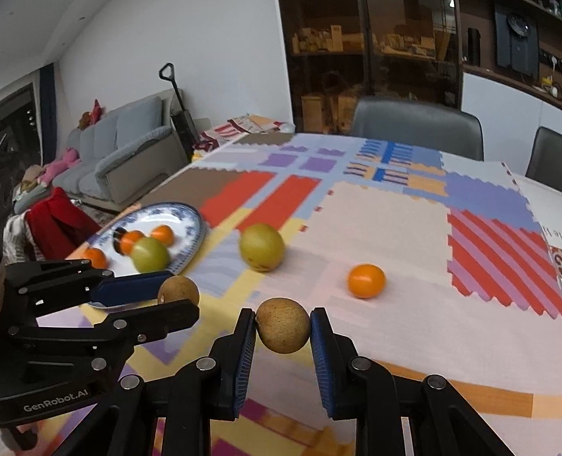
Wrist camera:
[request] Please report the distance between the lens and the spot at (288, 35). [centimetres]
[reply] approximately 102.5 cm
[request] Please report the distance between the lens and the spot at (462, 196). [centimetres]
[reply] approximately 35.4 cm
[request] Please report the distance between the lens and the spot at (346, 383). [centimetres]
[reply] approximately 6.8 cm
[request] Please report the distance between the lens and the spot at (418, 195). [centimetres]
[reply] approximately 36.5 cm
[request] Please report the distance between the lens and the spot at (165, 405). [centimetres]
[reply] approximately 5.7 cm
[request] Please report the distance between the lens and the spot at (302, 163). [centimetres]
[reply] approximately 49.5 cm
